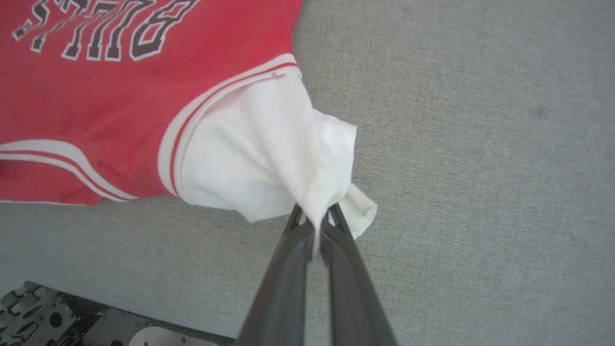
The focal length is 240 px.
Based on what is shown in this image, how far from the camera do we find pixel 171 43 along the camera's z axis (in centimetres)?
14.7

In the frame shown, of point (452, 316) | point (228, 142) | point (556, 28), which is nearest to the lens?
point (228, 142)

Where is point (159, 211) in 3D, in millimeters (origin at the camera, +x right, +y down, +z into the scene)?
(-107, 28, 170)

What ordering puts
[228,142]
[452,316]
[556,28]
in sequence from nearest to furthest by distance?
[228,142] → [452,316] → [556,28]

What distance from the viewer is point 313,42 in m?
0.174

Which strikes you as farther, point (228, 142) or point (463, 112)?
point (463, 112)

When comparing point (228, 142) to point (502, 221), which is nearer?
point (228, 142)

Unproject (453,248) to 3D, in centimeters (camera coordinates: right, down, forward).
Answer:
(10.0, 5.3, 16.1)

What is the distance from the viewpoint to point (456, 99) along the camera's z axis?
16.9 cm

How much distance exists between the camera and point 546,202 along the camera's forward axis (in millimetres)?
164

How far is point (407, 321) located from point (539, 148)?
0.156m

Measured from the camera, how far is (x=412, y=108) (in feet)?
0.552

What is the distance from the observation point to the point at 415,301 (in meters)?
0.160

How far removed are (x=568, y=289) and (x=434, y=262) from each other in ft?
0.335

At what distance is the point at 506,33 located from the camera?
0.581 ft

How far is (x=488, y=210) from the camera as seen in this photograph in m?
0.163

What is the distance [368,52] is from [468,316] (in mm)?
198

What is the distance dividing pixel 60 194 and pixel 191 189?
0.381ft

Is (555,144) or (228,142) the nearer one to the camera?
(228,142)

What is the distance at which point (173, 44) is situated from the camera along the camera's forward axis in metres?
0.147

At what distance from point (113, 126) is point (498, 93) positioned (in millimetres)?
264

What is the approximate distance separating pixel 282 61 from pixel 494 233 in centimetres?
18.0

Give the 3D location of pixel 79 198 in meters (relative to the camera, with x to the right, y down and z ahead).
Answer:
(-0.156, 0.018, 0.157)
